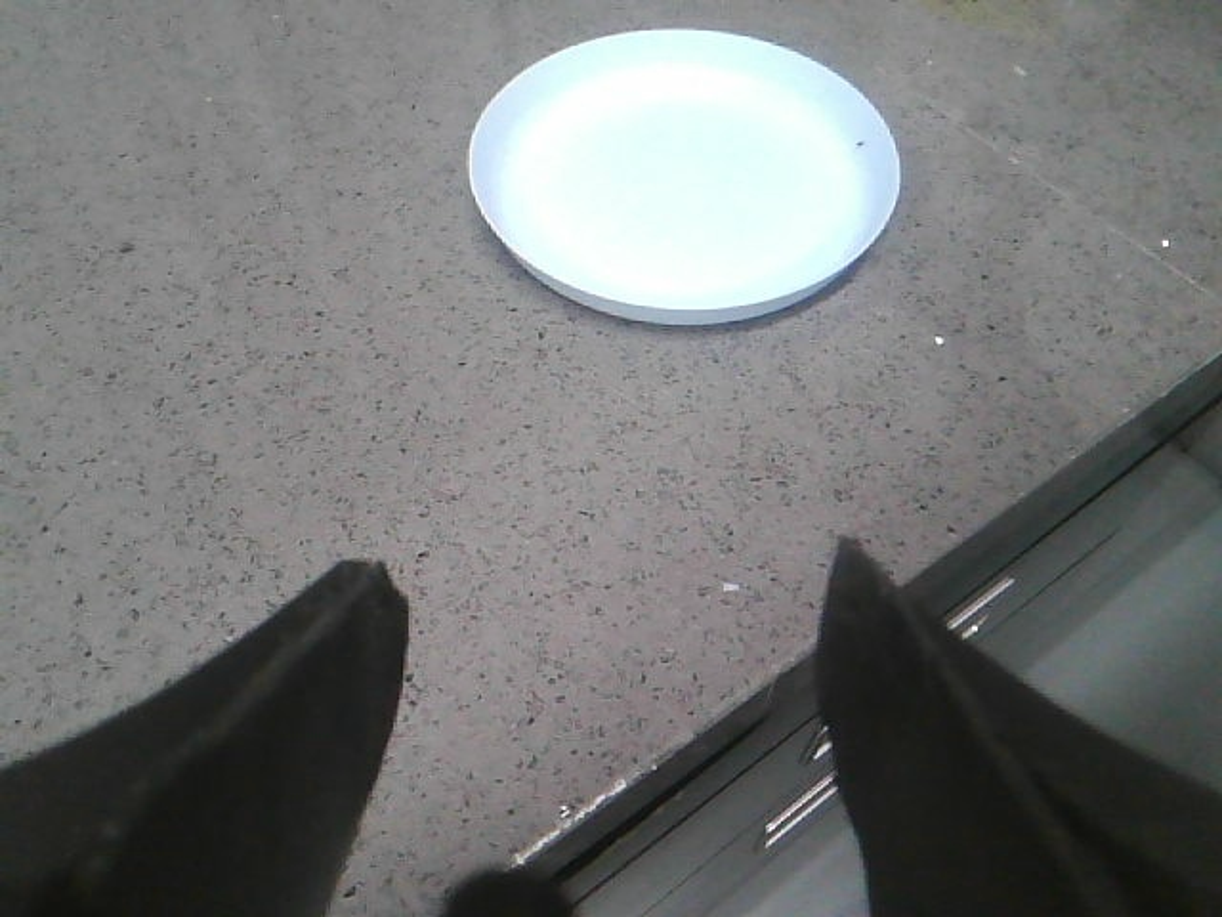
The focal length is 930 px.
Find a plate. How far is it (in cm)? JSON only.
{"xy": [680, 176], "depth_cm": 42.0}
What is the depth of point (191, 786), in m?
0.072
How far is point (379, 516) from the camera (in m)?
0.321
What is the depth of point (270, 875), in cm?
8.5
